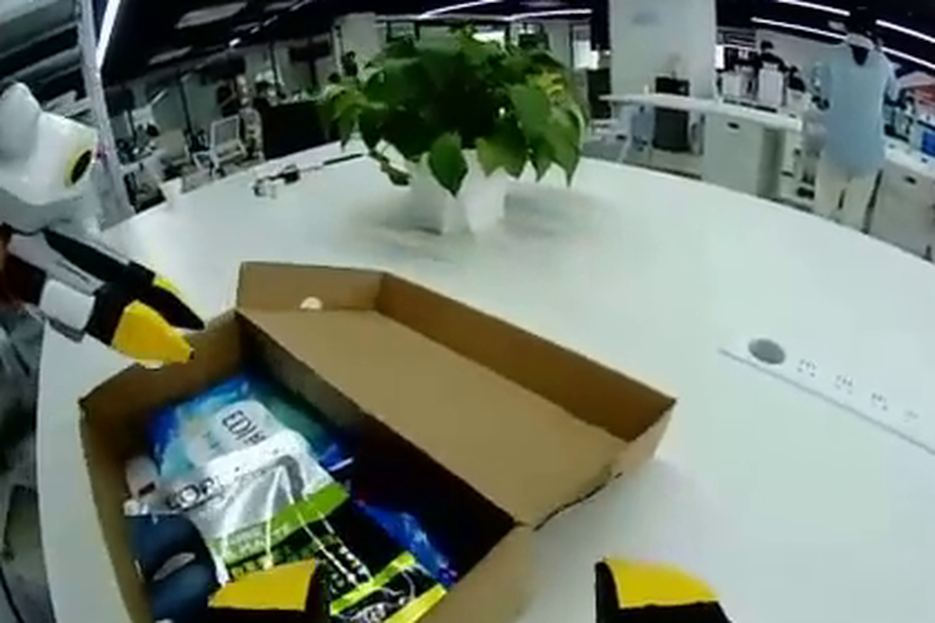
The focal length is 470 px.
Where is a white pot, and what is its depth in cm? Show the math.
Position in the image: (474, 211)
Opposite edges: (409, 192), (505, 192)
Apparent span = 505 - 409 = 96 px
Real span: about 14.0 cm
Depth = focal length * real span / apparent span = 470 * 14.0 / 96 = 68.5 cm
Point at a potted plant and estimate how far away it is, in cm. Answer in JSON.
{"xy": [469, 110], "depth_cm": 52.3}
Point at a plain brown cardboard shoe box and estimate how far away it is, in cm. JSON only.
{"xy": [529, 425], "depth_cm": 29.2}
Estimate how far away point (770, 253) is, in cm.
55.9
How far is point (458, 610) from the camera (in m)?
0.156
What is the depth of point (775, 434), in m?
0.300
